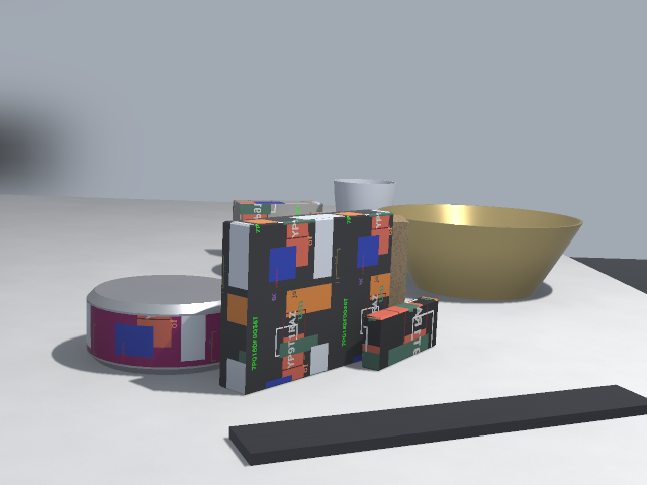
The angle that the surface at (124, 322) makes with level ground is 90 degrees.
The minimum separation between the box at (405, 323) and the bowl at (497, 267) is 11.1 centimeters.
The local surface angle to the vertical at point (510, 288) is 30 degrees.
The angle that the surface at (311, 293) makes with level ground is 90 degrees.
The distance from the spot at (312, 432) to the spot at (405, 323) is 13.1 centimeters.
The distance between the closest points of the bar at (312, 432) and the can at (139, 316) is 8.1 centimeters.
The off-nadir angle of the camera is 82 degrees.
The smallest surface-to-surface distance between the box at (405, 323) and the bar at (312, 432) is 6.3 centimeters.
